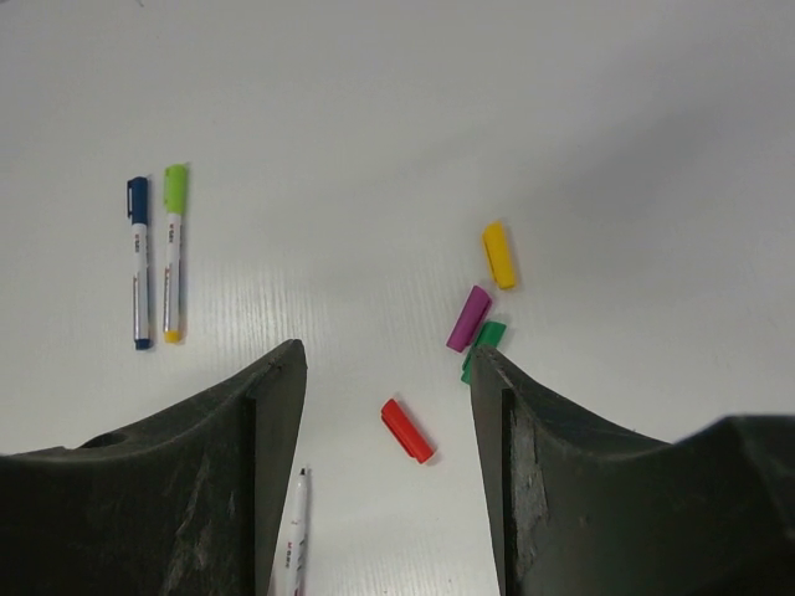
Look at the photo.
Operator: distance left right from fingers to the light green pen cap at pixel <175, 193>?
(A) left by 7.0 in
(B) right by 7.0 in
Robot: (A) left by 7.0 in
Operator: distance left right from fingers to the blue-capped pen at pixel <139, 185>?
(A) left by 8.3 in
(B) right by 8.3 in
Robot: (A) left by 8.3 in
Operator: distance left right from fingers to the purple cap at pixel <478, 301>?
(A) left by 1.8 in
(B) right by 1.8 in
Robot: (B) right by 1.8 in
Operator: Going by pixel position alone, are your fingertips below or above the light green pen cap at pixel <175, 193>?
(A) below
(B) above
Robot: (A) below
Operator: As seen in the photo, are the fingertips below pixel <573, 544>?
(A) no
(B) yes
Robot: (A) no
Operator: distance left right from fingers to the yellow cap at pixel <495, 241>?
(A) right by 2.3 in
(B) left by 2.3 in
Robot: (A) right by 2.3 in
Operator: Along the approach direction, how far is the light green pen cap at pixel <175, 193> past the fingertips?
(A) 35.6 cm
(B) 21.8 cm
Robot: (B) 21.8 cm
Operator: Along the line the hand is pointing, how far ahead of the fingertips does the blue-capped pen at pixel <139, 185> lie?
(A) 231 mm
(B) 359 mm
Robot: (A) 231 mm
